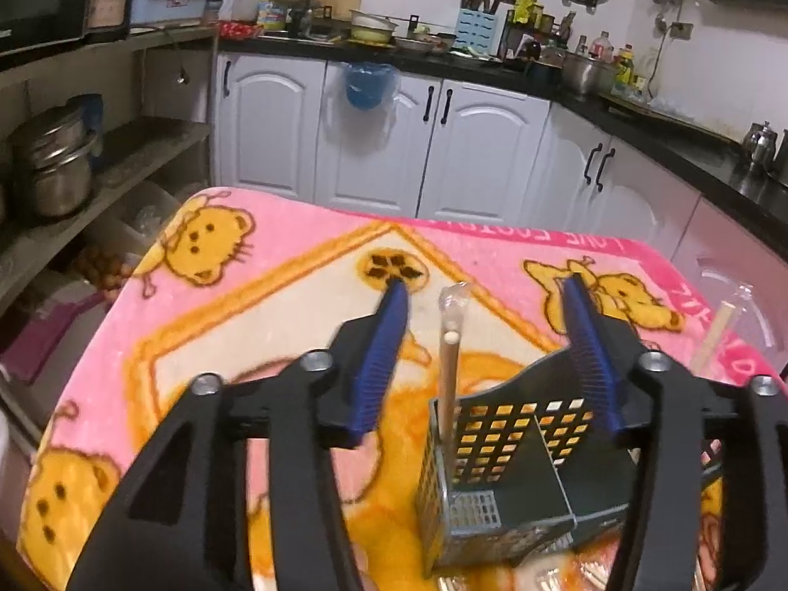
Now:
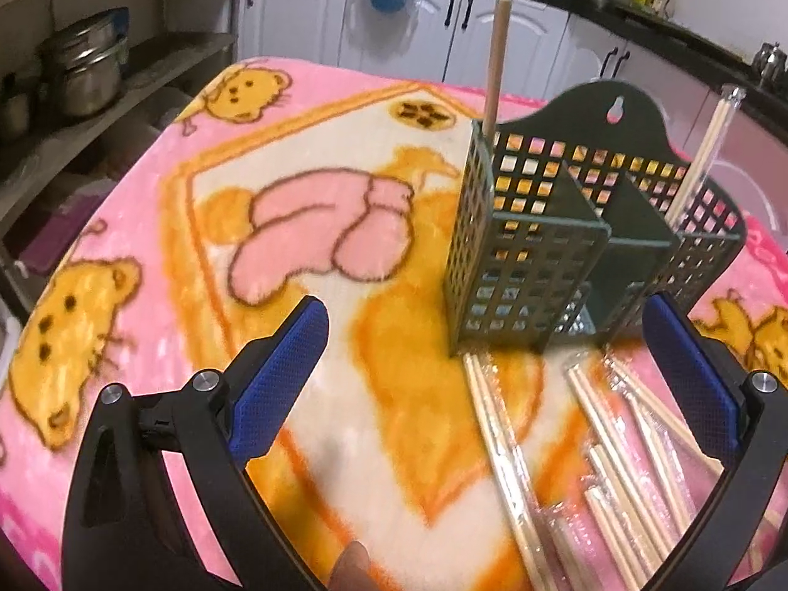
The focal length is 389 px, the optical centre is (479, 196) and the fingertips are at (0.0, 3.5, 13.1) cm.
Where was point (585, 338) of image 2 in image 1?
[560, 551]
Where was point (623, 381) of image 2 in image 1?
[593, 585]
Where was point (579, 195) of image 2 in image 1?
[543, 451]
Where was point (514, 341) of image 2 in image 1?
[486, 562]
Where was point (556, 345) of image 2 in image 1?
[529, 561]
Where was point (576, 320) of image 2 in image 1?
[549, 547]
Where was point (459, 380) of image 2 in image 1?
out of view
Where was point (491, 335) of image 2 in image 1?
[463, 564]
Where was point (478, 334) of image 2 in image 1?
[450, 565]
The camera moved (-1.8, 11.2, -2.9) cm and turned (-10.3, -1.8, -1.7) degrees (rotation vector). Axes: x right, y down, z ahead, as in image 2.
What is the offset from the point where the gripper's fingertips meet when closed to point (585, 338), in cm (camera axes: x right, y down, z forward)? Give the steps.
Match in image 1: (560, 551)
Lens distortion: too large to triangulate
Depth by eye: about 24.5 cm
Right of the camera: about 7.2 cm
Down from the camera: about 9.7 cm
Offset = (right, down, depth) - fingertips = (7.2, 9.7, 24.5) - (0.0, 3.5, 13.1) = (7.2, 6.2, 11.4) cm
Would the fingertips close on that exact spot? no
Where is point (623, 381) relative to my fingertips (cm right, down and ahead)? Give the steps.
Match in image 1: (593, 585)
Lens distortion: too large to triangulate
Depth by eye: about 22.5 cm
Right of the camera: about 9.6 cm
Down from the camera: about 12.3 cm
Offset = (right, down, depth) - fingertips = (9.6, 12.3, 22.5) - (0.0, 3.5, 13.1) = (9.6, 8.8, 9.4) cm
Would the fingertips close on that exact spot? no
